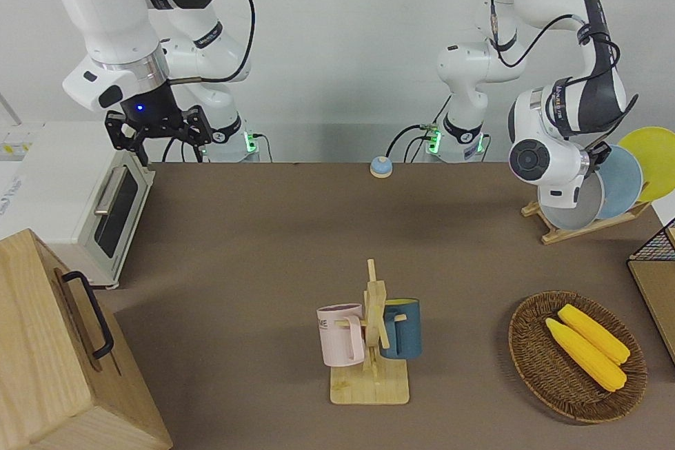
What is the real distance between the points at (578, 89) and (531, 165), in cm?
13.6
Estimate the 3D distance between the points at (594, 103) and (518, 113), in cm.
12.4
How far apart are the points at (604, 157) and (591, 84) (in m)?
0.282
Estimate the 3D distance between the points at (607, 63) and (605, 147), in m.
0.245
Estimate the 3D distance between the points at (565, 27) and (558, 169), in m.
0.270
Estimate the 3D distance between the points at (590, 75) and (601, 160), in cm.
29.1
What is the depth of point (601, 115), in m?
0.676
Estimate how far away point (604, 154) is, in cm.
88.5
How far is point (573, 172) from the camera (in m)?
0.783
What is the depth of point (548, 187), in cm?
84.7
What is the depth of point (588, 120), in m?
0.691
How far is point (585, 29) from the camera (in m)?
0.706
